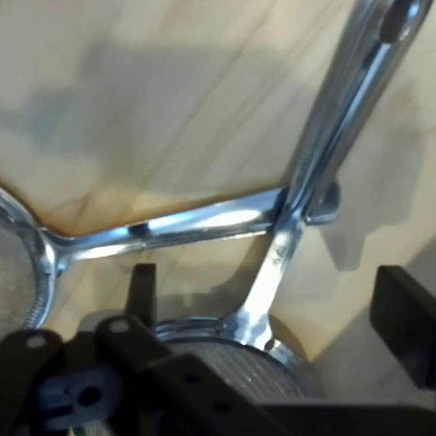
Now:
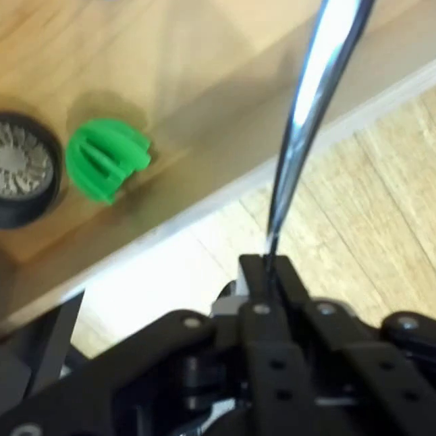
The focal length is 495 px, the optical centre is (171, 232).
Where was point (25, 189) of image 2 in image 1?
out of view
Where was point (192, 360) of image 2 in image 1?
on the gripper
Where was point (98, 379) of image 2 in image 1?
on the gripper
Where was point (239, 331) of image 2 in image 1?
on the gripper
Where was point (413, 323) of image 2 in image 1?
on the gripper
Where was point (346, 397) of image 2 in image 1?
on the gripper
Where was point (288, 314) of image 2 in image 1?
on the gripper
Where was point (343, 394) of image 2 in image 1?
on the gripper
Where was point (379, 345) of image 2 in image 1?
on the gripper
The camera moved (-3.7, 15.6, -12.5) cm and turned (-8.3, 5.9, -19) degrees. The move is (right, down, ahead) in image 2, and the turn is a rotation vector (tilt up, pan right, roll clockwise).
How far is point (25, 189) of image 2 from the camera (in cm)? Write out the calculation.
Match in image 1: out of view, so can't triangulate
Estimated depth ~ 37.9 cm
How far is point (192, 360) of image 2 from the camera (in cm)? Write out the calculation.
Match in image 1: it moves with the camera, so can't triangulate
Estimated depth ~ 11.6 cm
